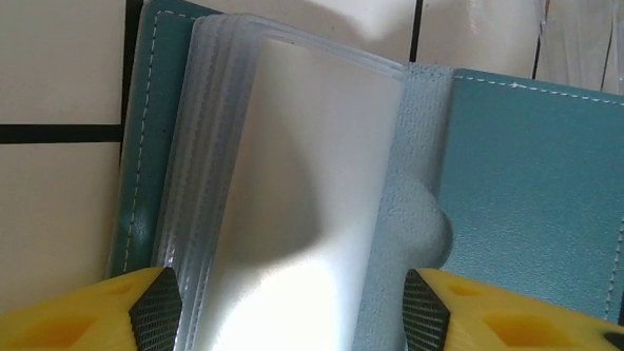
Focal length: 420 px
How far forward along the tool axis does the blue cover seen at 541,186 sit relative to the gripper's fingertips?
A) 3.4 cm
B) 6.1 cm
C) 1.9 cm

C

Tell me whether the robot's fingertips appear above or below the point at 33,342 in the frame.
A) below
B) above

B

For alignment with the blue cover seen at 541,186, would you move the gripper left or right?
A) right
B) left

A

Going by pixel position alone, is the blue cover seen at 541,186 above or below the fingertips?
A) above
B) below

A

